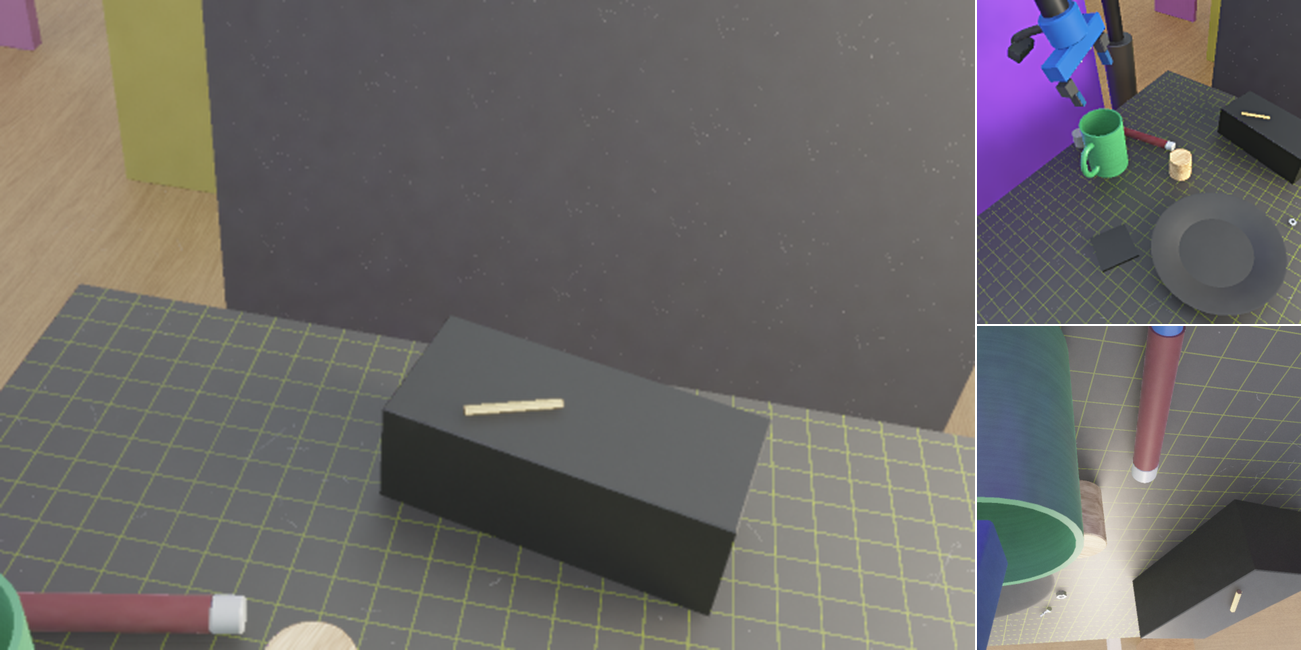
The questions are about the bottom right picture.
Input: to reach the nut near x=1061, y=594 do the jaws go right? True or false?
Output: False
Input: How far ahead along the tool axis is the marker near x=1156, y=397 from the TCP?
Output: About 0.12 meters
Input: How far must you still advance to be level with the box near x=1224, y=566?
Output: About 0.14 meters
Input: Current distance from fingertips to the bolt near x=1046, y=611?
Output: About 0.45 meters
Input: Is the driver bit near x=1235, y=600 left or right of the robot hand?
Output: Right
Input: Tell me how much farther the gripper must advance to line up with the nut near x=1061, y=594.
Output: About 0.19 meters
